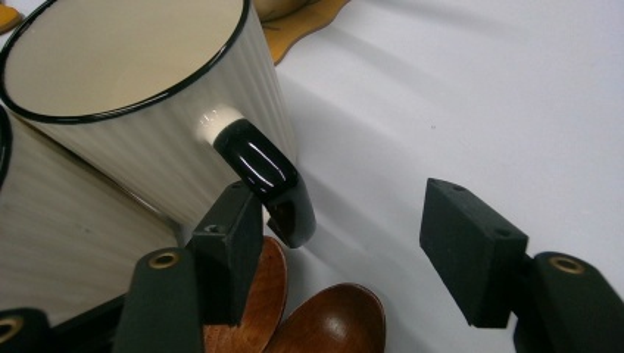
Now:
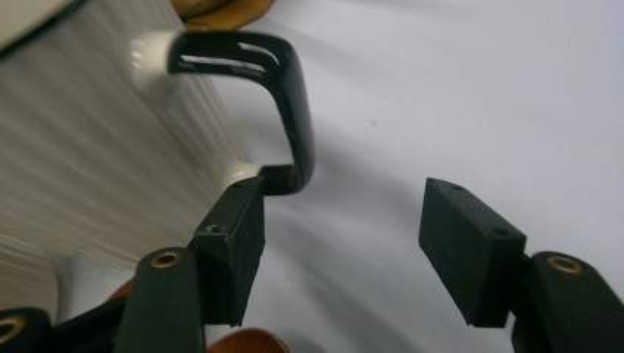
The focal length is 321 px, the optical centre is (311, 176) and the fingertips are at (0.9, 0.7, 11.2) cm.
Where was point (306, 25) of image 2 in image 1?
[370, 35]
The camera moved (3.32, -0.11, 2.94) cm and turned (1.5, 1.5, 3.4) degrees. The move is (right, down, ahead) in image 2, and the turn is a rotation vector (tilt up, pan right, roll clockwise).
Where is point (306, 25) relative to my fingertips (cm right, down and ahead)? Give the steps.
Same point in image 1: (370, 35)
Lens distortion: small
With the camera's turn undone = (370, 35) rotated by (-1.5, -1.5, -3.4) degrees = (353, 43)
Parallax in x = 353 - 306 = 47 px
Pixels from centre = 353 - 311 = 42 px
Depth = (focal length × move right - pixels from centre × move ahead) / parallax = (321 × 3.32 - 42 × 2.94) / 47 = (1065.72 - 123.48) / 47 = 942.24 / 47 = 20.0 cm
Right of the camera = (x - centre x) × depth / focal length = (306 - 311) × 20.0 / 321 = -0.3 cm
Down from the camera = (y - centre y) × depth / focal length = (25 - 176) × 20.0 / 321 = -9.4 cm
Offset = (right, down, depth) - fingertips = (-0.3, -9.4, 20.0) - (0.9, 0.7, 11.2) = (-1.2, -10.1, 8.8) cm
Is that point where the fingertips would close? no
